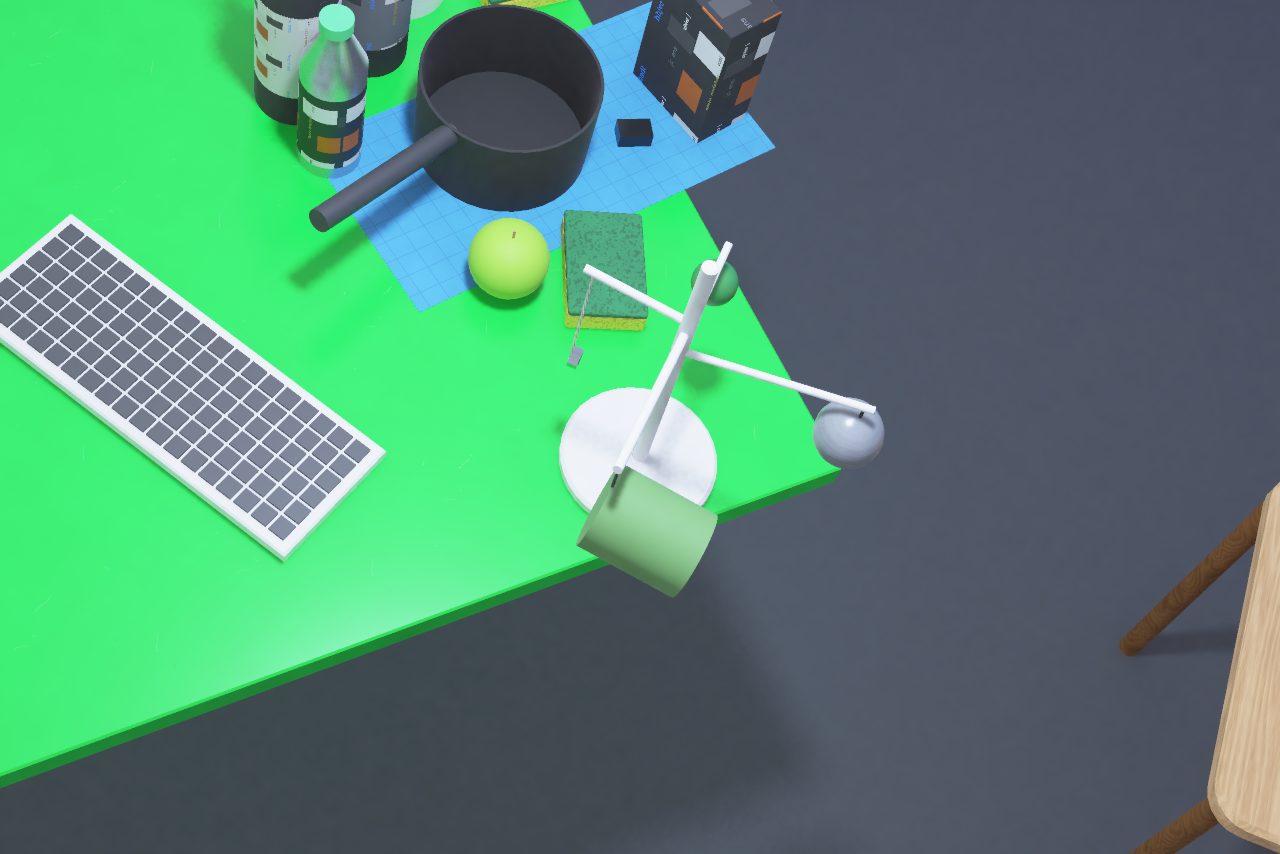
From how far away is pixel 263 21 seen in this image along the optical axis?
1676mm

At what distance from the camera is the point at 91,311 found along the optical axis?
1637mm

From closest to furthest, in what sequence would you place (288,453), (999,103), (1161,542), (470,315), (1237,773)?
1. (288,453)
2. (470,315)
3. (1237,773)
4. (1161,542)
5. (999,103)

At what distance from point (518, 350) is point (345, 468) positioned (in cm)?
20.2

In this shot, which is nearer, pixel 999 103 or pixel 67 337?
pixel 67 337

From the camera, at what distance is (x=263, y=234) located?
1721 mm

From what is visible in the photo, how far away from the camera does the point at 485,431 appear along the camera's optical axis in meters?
1.67

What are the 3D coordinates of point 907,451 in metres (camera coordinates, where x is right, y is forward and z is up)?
(0.367, 2.622, -0.034)

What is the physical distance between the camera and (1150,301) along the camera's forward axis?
2822mm

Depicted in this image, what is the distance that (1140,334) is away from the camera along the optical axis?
9.150 feet

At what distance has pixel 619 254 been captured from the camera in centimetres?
174.6

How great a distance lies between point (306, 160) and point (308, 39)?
0.392 feet

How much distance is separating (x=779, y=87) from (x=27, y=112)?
55.32 inches

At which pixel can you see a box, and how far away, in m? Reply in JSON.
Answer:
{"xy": [705, 59], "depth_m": 1.771}

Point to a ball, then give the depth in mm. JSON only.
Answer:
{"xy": [847, 436], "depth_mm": 1486}

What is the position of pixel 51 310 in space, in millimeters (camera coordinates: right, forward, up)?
(-502, 1631, 99)

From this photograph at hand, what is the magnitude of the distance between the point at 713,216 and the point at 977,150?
448 millimetres

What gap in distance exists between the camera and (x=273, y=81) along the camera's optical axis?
5.693ft

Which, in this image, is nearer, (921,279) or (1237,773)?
(1237,773)
